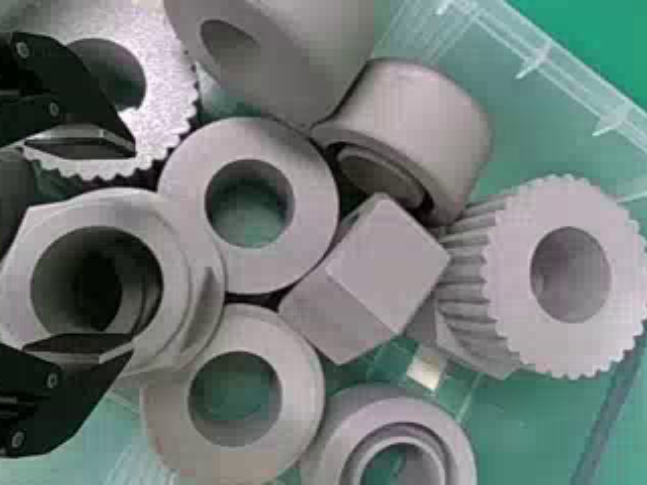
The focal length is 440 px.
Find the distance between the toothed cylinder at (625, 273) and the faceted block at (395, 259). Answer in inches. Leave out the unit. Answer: 5.0
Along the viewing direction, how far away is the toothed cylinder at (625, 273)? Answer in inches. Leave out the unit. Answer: 9.1
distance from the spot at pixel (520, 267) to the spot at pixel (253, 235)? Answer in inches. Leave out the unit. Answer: 6.5
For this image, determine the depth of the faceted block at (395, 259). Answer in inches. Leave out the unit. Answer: 8.6
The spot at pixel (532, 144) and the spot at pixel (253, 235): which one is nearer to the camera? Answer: spot at pixel (532, 144)
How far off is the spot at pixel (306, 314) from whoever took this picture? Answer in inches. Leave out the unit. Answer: 9.1
